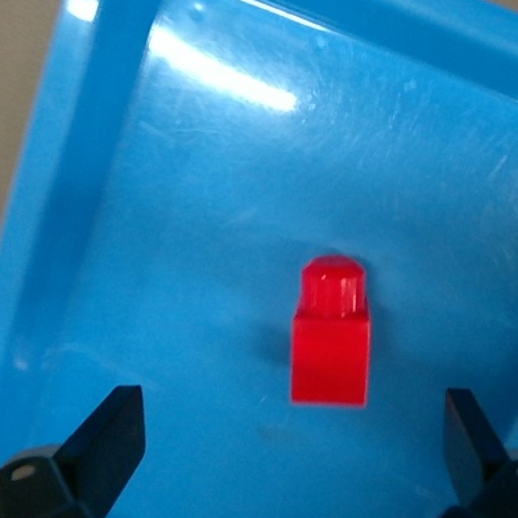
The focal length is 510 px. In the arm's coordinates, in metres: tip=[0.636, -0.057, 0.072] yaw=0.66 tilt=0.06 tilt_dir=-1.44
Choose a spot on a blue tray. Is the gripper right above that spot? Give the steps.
Blue tray: pixel (86, 168)
Where the gripper would land: (303, 366)
Offset right in the picture ≈ -0.090 m
Offset up in the picture ≈ 0.080 m
Picture right, in the arm's axes = (cos(yaw), sin(yaw)) = (cos(0.66), sin(0.66)) = (0.790, 0.613)
Picture up, in the arm's axes = (-sin(yaw), cos(yaw)) = (-0.613, 0.790)
Move = offset right × picture right + offset up × picture up = -0.090 × (0.790, 0.613) + 0.080 × (-0.613, 0.790) = (-0.120, 0.008) m
Target = tip + move = (0.636, -0.057) + (-0.120, 0.008) = (0.516, -0.049) m
Distance to move = √((-0.120)² + 0.008²) = 0.120 m
Lined up (within 0.02 m)? 0.120 ≥ 0.02, so no
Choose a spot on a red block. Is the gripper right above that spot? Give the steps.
Red block: pixel (331, 331)
Where the gripper would land: (303, 366)
Offset right in the picture ≈ 0.012 m
Offset up in the picture ≈ 0.014 m
Picture right, in the arm's axes = (cos(yaw), sin(yaw)) = (cos(0.66), sin(0.66)) = (0.790, 0.613)
Picture up, in the arm's axes = (-sin(yaw), cos(yaw)) = (-0.613, 0.790)
Move = offset right × picture right + offset up × picture up = 0.012 × (0.790, 0.613) + 0.014 × (-0.613, 0.790) = (0.001, 0.018) m
Target = tip + move = (0.636, -0.057) + (0.001, 0.018) = (0.637, -0.039) m
Distance to move = √(0.001² + 0.018²) = 0.018 m
Lined up (within 0.02 m)? 0.018 < 0.02, so yes
